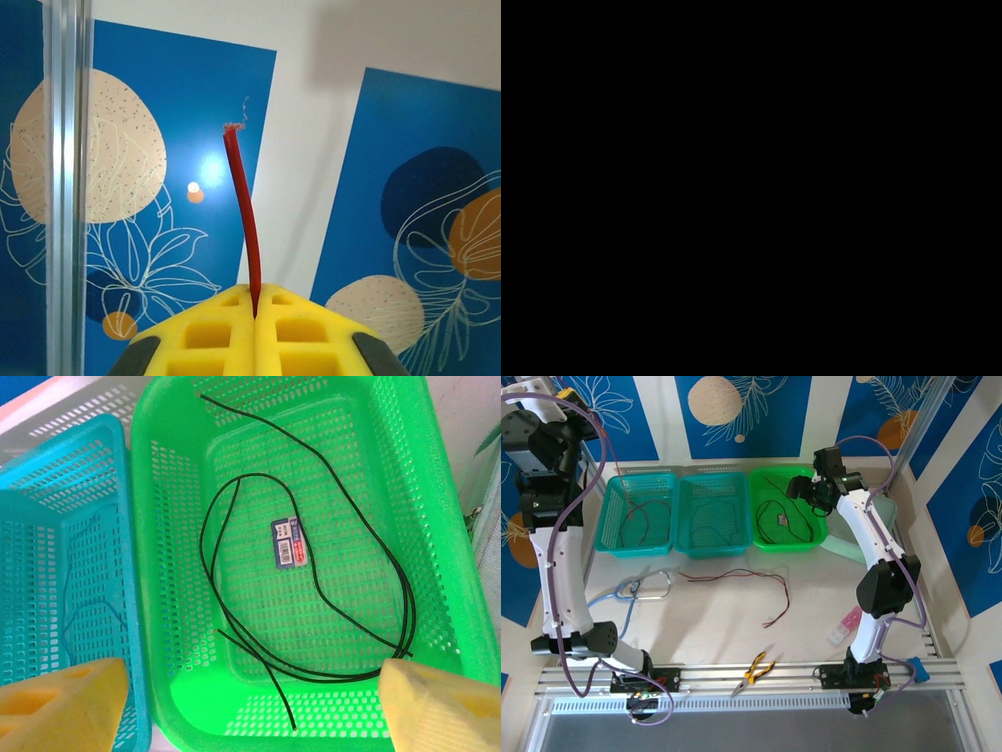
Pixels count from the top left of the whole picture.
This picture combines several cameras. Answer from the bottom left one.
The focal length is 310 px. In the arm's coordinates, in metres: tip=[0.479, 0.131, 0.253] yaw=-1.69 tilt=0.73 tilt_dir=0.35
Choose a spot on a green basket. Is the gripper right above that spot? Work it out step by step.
Green basket: pixel (462, 612)
Spot straight below the gripper: (337, 635)
Gap right in the picture ≈ 0.087 m
Gap up in the picture ≈ 0.022 m
Picture right, in the arm's axes = (cos(yaw), sin(yaw)) = (cos(-1.69), sin(-1.69)) = (-0.119, -0.993)
Picture up, in the arm's axes = (-sin(yaw), cos(yaw)) = (0.993, -0.119)
Move = gap right · picture right + gap up · picture up = 0.087 · (-0.119, -0.993) + 0.022 · (0.993, -0.119) = (0.011, -0.089) m
Goal = tip + move = (0.479, 0.131) + (0.011, -0.089) = (0.490, 0.042) m
Length of the move = √(0.011² + (-0.089)²) = 0.090 m
Lined up (within 0.02 m)? 0.090 ≥ 0.02, so no
